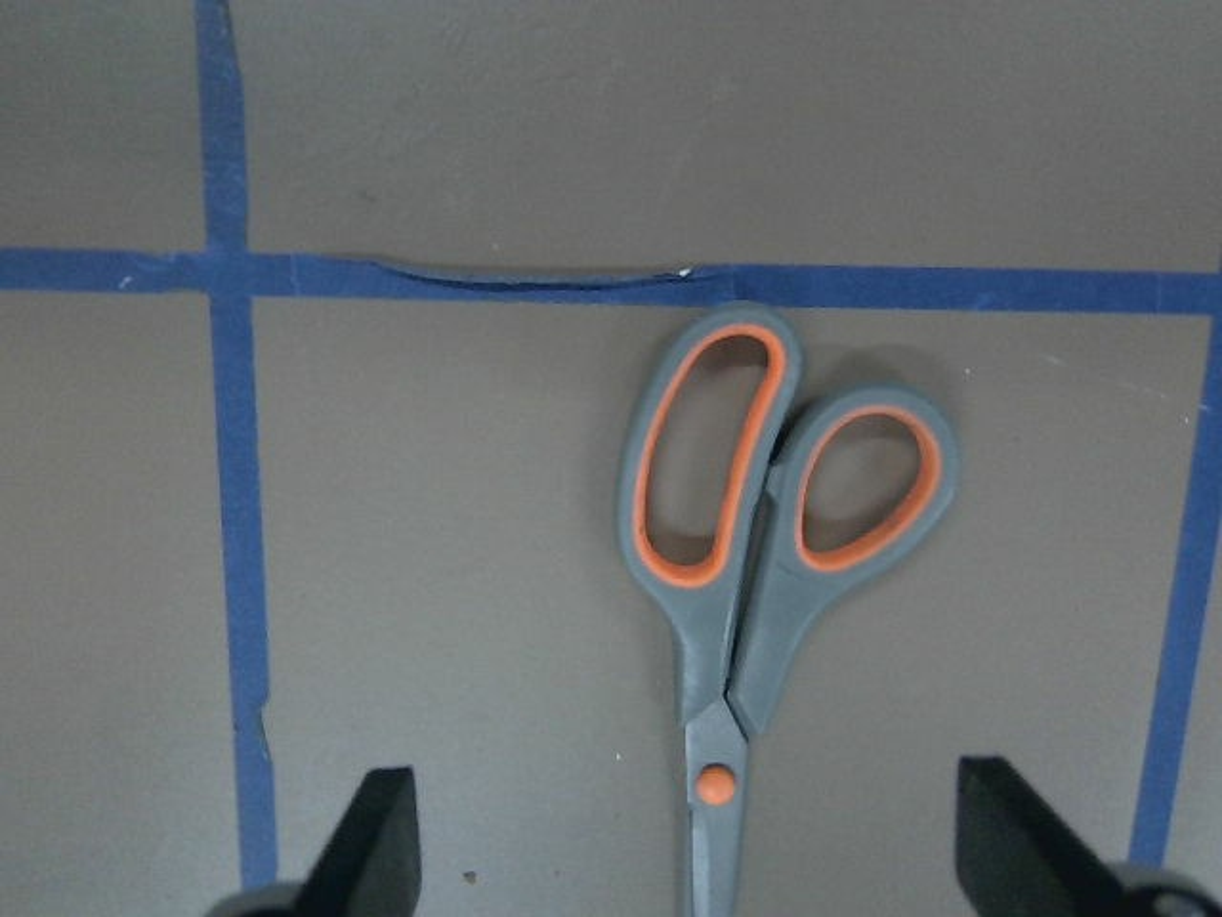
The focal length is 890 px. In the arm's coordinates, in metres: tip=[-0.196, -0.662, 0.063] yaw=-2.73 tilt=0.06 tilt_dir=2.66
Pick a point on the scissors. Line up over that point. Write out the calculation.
Scissors: at (739, 631)
Where the gripper would land: (654, 650)
Gap right in the picture ≈ 0.020 m
Gap up in the picture ≈ 0.006 m
Picture right, in the arm's axes = (cos(yaw), sin(yaw)) = (cos(-2.73), sin(-2.73)) = (-0.916, -0.400)
Picture up, in the arm's axes = (-sin(yaw), cos(yaw)) = (0.400, -0.916)
Move = gap right · picture right + gap up · picture up = 0.020 · (-0.916, -0.400) + 0.006 · (0.400, -0.916) = (-0.016, -0.013) m
Goal = tip + move = (-0.196, -0.662) + (-0.016, -0.013) = (-0.212, -0.675) m
Length of the move = √((-0.016)² + (-0.013)²) = 0.021 m
Lined up before the move (within 0.02 m)? 0.021 ≥ 0.02, so no
